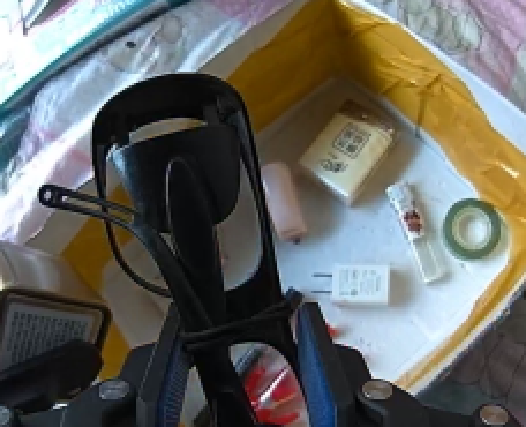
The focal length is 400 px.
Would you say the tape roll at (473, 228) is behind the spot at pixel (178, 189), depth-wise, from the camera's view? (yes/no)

Yes

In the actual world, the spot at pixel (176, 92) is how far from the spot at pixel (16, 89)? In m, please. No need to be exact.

Somewhere around 0.42 m.

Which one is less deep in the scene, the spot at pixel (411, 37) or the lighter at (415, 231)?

It looks like the spot at pixel (411, 37) is nearer.

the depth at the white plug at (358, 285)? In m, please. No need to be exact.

It's roughly 0.27 m from the lens.

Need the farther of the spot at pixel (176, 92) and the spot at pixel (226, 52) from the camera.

The more distant is the spot at pixel (226, 52).

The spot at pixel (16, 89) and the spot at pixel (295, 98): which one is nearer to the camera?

That would be the spot at pixel (295, 98).

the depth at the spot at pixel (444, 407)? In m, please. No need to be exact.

The spot at pixel (444, 407) sits about 0.25 m away.

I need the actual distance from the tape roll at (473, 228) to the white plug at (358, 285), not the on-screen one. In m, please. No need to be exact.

Just about 0.10 m.

